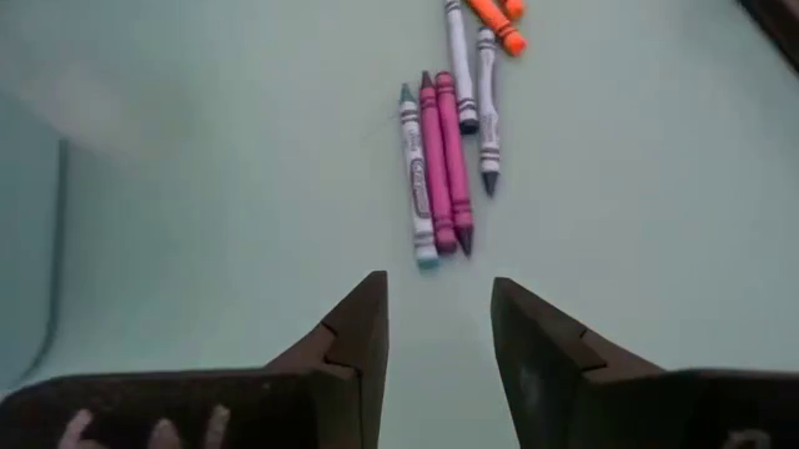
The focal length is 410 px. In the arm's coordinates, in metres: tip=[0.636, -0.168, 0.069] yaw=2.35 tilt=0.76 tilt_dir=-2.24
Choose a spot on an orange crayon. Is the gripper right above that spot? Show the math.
Orange crayon: pixel (514, 39)
Spot straight below the gripper: (448, 328)
Error right in the image ≈ 0.036 m
Error up in the image ≈ 0.125 m
Image right, in the arm's axes = (cos(yaw), sin(yaw)) = (cos(2.35), sin(2.35)) = (-0.703, 0.711)
Image up, in the arm's axes = (-sin(yaw), cos(yaw)) = (-0.711, -0.703)
Move = error right · image right + error up · image up = 0.036 · (-0.703, 0.711) + 0.125 · (-0.711, -0.703) = (-0.114, -0.062) m
Goal = tip + move = (0.636, -0.168) + (-0.114, -0.062) = (0.522, -0.230) m
Length of the move = √((-0.114)² + (-0.062)²) = 0.130 m
Lined up (within 0.02 m)? 0.130 ≥ 0.02, so no
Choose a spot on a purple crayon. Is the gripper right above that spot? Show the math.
Purple crayon: pixel (445, 82)
Spot straight below the gripper: (448, 328)
Error right in the image ≈ 0.003 m
Error up in the image ≈ 0.107 m
Image right, in the arm's axes = (cos(yaw), sin(yaw)) = (cos(2.35), sin(2.35)) = (-0.703, 0.711)
Image up, in the arm's axes = (-sin(yaw), cos(yaw)) = (-0.711, -0.703)
Move = error right · image right + error up · image up = 0.003 · (-0.703, 0.711) + 0.107 · (-0.711, -0.703) = (-0.078, -0.073) m
Goal = tip + move = (0.636, -0.168) + (-0.078, -0.073) = (0.558, -0.241) m
Length of the move = √((-0.078)² + (-0.073)²) = 0.107 m
Lined up (within 0.02 m)? 0.107 ≥ 0.02, so no
